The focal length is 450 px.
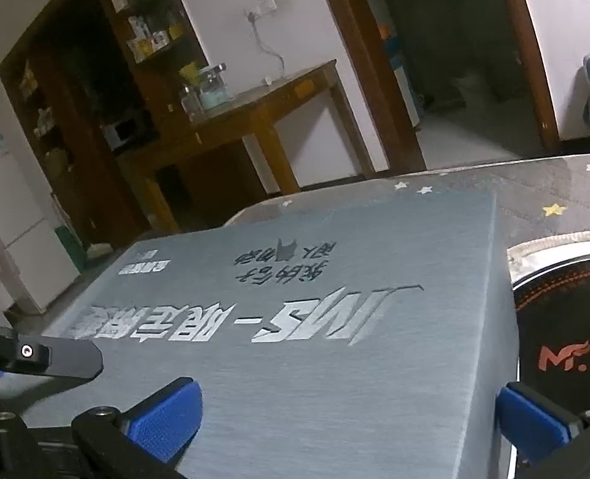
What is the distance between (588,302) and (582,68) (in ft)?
5.975

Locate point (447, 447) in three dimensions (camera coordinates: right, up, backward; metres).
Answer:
(0.036, -0.050, -0.098)

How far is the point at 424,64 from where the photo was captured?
3561mm

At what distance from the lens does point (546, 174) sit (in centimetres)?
46.2

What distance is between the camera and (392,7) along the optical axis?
3483mm

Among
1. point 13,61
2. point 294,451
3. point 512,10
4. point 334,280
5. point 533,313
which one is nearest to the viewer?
point 294,451

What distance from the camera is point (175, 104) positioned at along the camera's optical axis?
2908 millimetres

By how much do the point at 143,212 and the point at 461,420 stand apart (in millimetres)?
4104

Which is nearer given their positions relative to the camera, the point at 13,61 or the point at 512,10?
the point at 512,10

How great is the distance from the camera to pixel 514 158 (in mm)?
2196

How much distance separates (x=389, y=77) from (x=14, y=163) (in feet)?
9.328

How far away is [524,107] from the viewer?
2.896 metres

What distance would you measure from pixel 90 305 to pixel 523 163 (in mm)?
494

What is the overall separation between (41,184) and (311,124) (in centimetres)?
270.3

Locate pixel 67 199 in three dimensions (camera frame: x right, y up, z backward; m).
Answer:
(-2.073, 0.387, -3.783)

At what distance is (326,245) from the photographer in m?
0.207

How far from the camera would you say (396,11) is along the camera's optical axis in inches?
136.92

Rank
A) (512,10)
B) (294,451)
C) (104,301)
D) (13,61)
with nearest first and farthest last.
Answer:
(294,451) < (104,301) < (512,10) < (13,61)

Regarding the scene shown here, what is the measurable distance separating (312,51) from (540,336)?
6.953 feet

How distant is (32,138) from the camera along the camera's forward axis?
11.804 ft

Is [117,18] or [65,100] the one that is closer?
[117,18]

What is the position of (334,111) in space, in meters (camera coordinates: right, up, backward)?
(0.190, 0.652, -2.253)

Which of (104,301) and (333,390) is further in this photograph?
(104,301)
